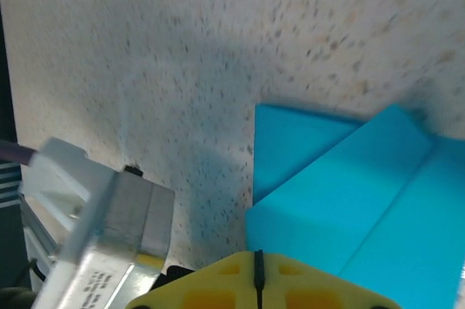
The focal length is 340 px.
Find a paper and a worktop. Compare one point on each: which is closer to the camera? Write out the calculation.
Paper: pixel (367, 193), depth ≈ 12.8 cm
Worktop: pixel (236, 19), depth ≈ 16.6 cm
Depths: 12.8 < 16.6
Answer: paper
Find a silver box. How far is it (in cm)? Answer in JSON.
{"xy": [97, 253], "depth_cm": 10.1}
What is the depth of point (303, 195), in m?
0.15
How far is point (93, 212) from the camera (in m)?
0.11
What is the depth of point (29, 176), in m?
0.13
